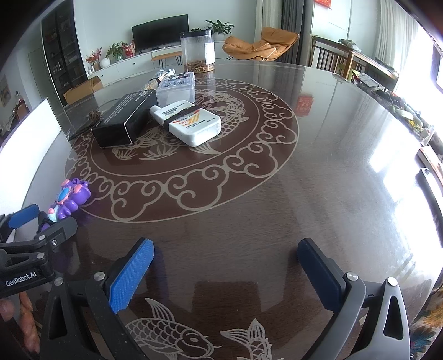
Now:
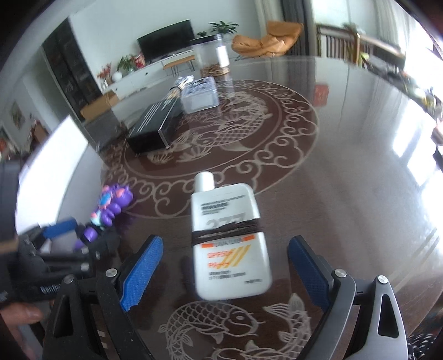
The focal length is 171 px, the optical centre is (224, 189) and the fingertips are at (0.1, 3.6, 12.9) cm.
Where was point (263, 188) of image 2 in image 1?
[228, 199]
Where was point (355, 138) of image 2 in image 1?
[332, 152]
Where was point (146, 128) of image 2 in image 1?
[113, 119]
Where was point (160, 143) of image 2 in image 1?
[125, 137]
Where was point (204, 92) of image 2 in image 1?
[182, 87]
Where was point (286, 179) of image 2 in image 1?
[255, 191]
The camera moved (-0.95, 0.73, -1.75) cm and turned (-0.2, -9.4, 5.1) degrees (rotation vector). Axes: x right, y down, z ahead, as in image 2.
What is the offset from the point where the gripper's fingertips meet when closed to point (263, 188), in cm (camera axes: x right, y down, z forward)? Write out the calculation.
In image 1: (228, 199)
Lens distortion: small
With the camera's turn undone = (228, 199) rotated by (0.2, 9.4, -5.1) degrees = (257, 197)
Disparity in y = 197 - 188 = 9 px, too small to triangulate
Estimated depth ≈ 16.3 cm
Right of the camera = (x - centre x) × depth / focal length = (263 - 224) × 16.3 / 171 = 3.7 cm
Down from the camera = (y - centre y) × depth / focal length = (188 - 189) × 16.3 / 171 = -0.1 cm
From the fingertips = (right, down, depth) - fingertips = (3.7, -0.1, 16.3) - (0.1, 3.6, 12.9) = (3.6, -3.7, 3.4) cm
Would closing now pinch that exact spot? no
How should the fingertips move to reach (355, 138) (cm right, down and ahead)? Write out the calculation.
In image 1: (332, 152)
Lens distortion: too large to triangulate
Estimated depth ≈ 17.9 cm
Right of the camera ≈ 18.3 cm
Down from the camera ≈ -7.2 cm
From the fingertips = (right, down, depth) - fingertips = (18.3, -7.2, 17.9) - (0.1, 3.6, 12.9) = (18.2, -10.8, 5.0) cm
Would closing now pinch that exact spot? no
